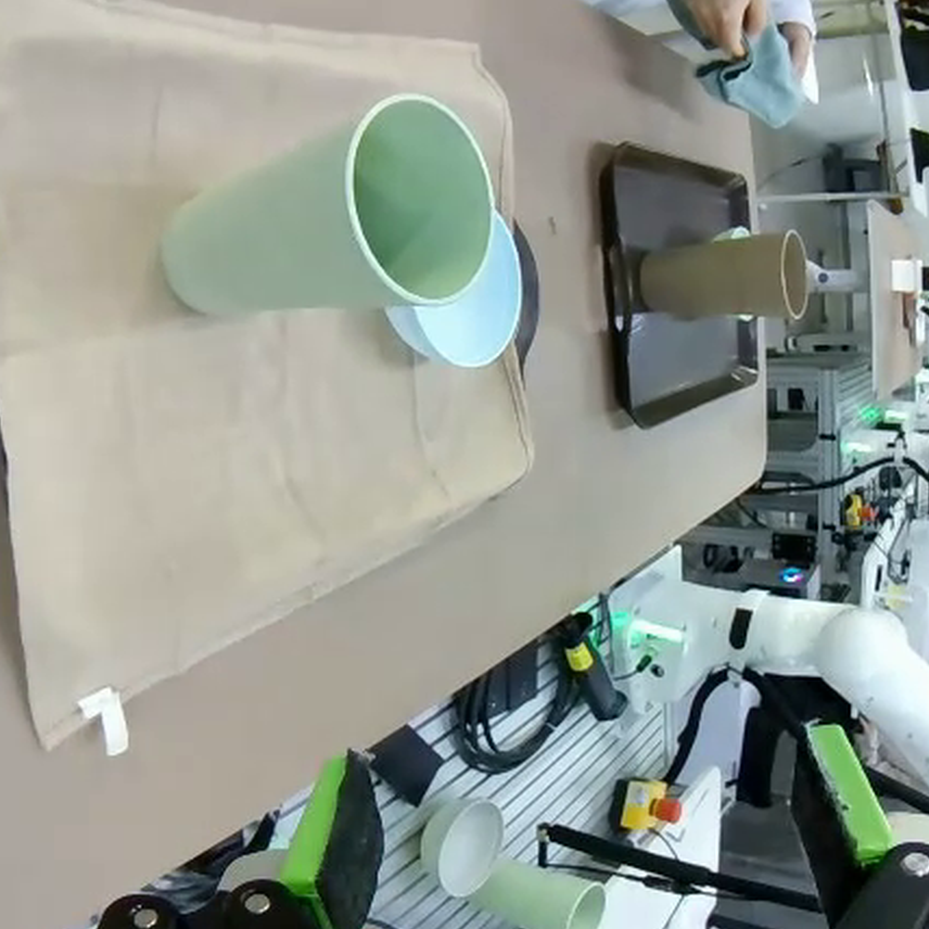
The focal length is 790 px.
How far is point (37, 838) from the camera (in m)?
0.321
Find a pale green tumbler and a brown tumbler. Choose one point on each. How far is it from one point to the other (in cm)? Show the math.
Pale green tumbler: at (556, 906), depth: about 77.7 cm
Brown tumbler: at (754, 272), depth: about 71.0 cm
Gap in the image plane: about 68.4 cm
Depth gap = 77.7 - 71.0 = 6.7 cm
Total distance = sqrt(gap in the image plane^2 + depth gap^2) = sqrt(68.4^2 + 6.7^2) = 68.7 cm
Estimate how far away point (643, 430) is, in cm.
83.7
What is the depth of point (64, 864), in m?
0.331
